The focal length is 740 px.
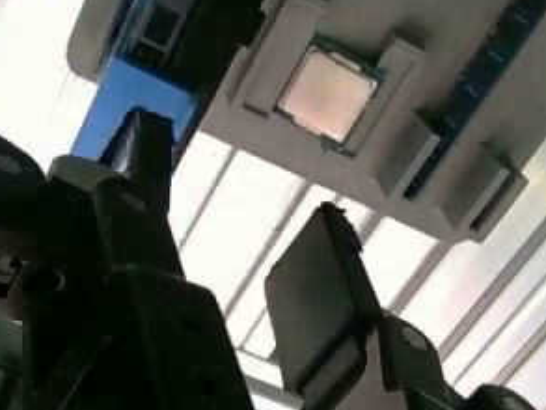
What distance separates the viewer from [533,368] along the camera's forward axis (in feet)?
1.387

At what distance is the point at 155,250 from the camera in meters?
0.103

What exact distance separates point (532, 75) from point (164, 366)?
0.294 m

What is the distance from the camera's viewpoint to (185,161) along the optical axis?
1.135 ft

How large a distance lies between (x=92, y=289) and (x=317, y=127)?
0.234 metres

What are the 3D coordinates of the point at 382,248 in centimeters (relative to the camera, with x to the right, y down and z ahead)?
(5.4, 2.2, 37.8)

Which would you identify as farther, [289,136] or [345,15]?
[289,136]

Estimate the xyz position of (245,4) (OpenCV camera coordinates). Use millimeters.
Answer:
(-6, -43, 161)

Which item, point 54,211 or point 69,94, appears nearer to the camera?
point 54,211

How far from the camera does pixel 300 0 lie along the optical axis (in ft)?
0.982

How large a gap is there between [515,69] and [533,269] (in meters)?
0.112

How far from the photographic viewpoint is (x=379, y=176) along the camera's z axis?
1.129 feet

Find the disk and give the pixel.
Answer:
[131, 97]

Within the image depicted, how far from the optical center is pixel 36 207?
10.3 cm

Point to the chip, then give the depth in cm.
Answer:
(336, 92), 31.9 cm

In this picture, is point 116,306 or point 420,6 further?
point 420,6

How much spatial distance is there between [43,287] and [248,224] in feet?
0.855

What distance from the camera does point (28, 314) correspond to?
105 mm

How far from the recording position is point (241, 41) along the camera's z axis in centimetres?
16.5
